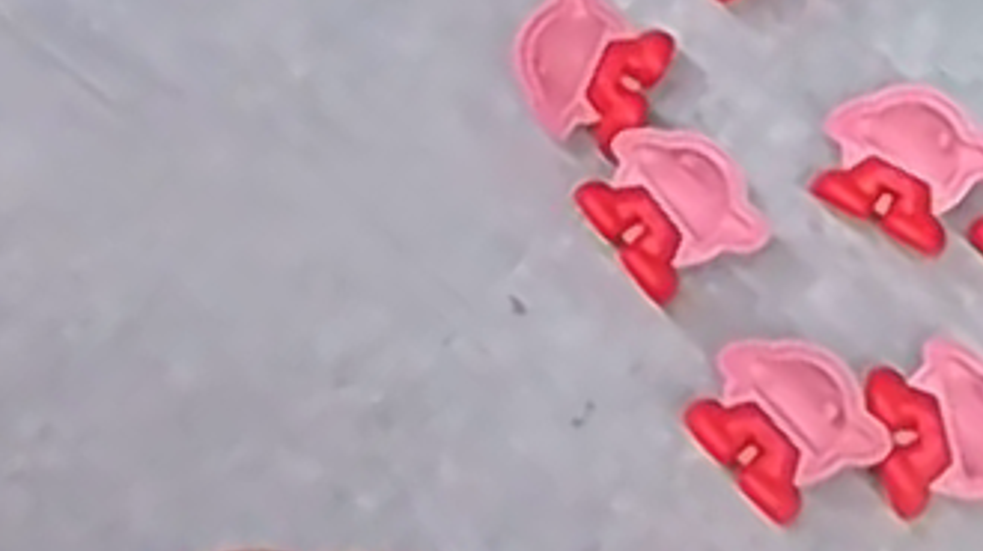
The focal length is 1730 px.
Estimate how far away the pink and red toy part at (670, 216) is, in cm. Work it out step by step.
Opposite edges: (623, 131), (704, 264)
True span ≈ 3.5 cm
Span in the image = sqrt((704 - 623)^2 + (264 - 131)^2) = 156 px
Depth = focal length * true span / span in the image = 1730 * 3.5 / 156 = 38.8 cm
